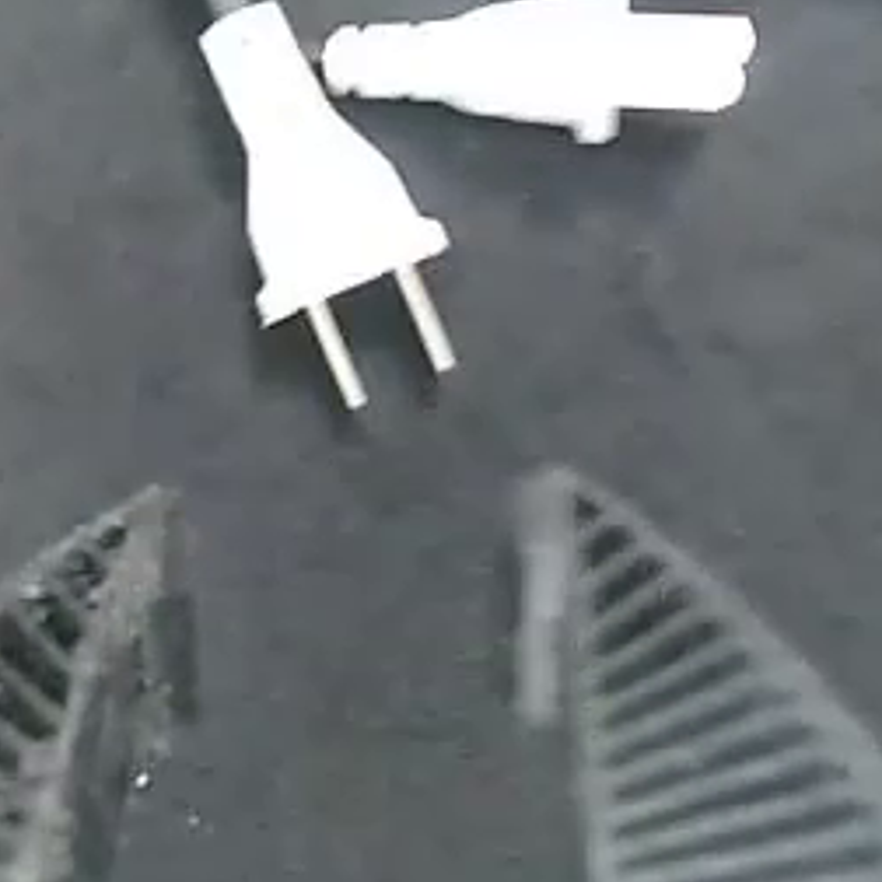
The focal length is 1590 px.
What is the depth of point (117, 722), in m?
0.111
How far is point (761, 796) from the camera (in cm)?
9.4
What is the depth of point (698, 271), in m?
0.216
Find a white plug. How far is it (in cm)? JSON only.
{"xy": [568, 61], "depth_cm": 20.1}
